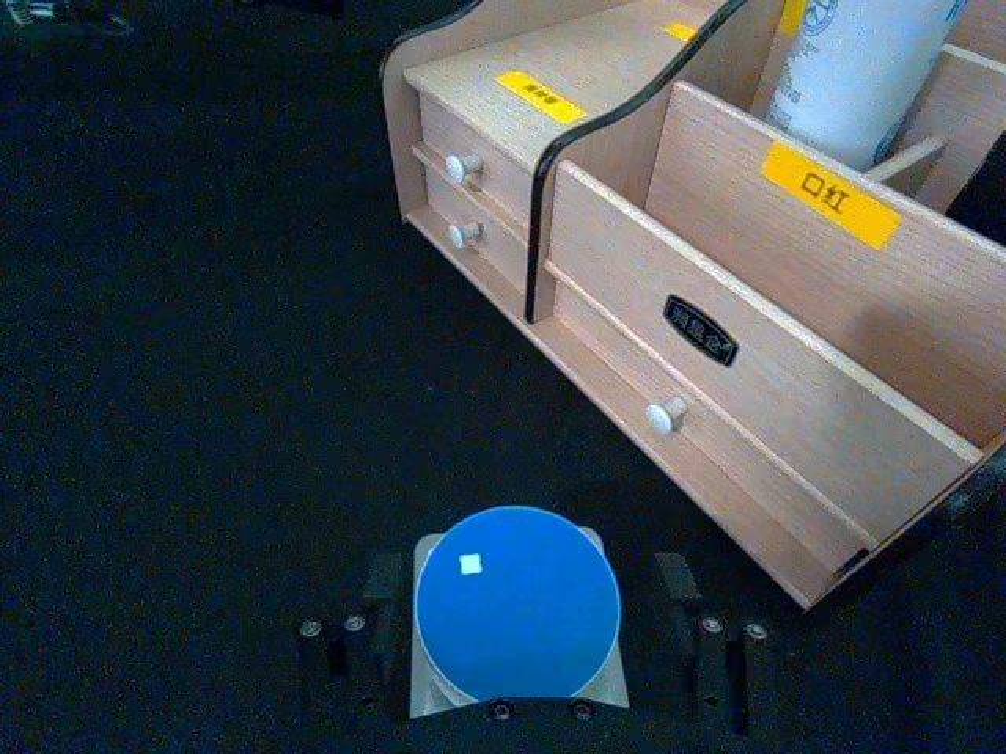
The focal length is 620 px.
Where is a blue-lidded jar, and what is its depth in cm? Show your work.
Position in the image: (521, 605)
Endpoints: (414, 607), (619, 598)
Apparent size = sqrt((619 - 414)**2 + (607 - 598)**2) = 205 px
Real size ~ 5.3 cm
Depth = focal length * real size / apparent size = 620 * 5.3 / 205 = 16.0 cm
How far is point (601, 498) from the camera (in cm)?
24.4
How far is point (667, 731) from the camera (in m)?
0.099
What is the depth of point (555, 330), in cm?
28.8
